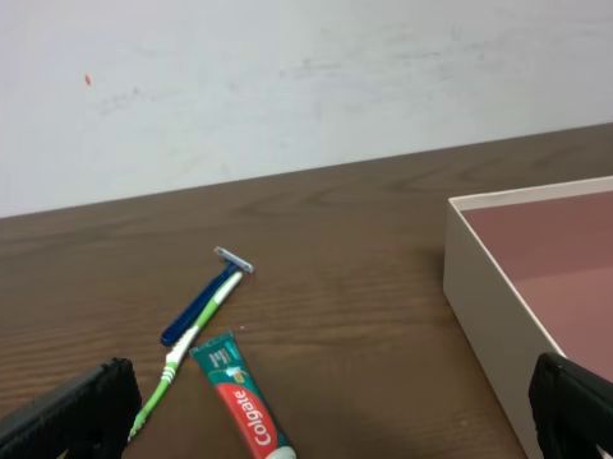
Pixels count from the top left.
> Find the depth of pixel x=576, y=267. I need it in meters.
0.351 m.
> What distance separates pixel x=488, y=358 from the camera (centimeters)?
27.3 cm.
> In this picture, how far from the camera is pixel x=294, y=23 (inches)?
20.5 in.
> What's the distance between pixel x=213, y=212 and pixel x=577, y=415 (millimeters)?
509 mm.
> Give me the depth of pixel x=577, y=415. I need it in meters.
0.066 m.
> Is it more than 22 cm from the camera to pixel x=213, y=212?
Yes.
